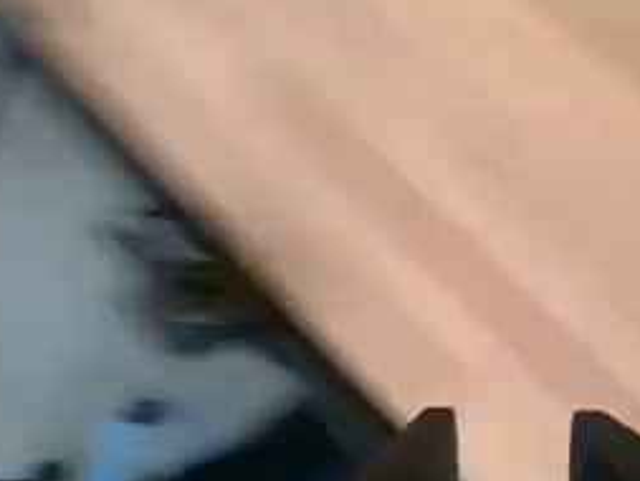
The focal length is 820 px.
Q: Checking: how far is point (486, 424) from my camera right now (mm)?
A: 363
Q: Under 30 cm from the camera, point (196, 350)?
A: no
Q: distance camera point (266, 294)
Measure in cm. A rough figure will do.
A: 43
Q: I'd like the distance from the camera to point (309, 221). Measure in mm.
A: 415
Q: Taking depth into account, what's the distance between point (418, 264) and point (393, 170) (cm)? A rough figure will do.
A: 4
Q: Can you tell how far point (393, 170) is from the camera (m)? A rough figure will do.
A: 0.38
